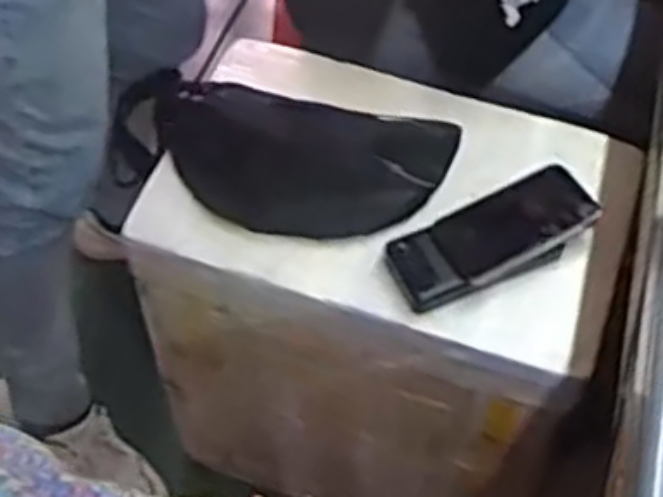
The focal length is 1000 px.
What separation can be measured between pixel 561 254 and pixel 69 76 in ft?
1.57

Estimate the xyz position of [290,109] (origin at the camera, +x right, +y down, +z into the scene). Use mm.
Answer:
(-37, -129, 931)

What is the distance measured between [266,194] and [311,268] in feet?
0.27

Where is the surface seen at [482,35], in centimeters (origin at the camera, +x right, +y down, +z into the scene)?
(16.0, -22.6, 105.9)

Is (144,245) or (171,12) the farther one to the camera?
(171,12)

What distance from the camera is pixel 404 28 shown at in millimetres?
1072

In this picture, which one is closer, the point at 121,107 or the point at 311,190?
the point at 311,190

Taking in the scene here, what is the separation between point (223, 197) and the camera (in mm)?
930

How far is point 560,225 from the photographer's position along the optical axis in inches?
35.61

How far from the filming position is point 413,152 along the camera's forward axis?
0.95 meters

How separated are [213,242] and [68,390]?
389 mm

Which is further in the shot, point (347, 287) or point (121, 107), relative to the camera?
point (121, 107)

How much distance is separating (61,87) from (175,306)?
0.24 metres

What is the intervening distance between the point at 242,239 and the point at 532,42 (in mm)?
384

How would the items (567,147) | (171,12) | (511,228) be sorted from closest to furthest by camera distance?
1. (511,228)
2. (567,147)
3. (171,12)

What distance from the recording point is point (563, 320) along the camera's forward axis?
886 mm

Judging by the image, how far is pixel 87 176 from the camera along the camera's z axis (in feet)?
3.30

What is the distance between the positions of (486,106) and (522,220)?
0.683ft

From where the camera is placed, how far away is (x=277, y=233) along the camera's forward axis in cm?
92.6

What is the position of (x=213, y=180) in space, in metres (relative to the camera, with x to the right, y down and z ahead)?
(-0.110, -0.063, 0.938)

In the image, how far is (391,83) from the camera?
108.1 cm

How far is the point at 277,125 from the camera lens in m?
0.92

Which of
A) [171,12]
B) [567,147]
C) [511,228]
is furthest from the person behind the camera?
[171,12]
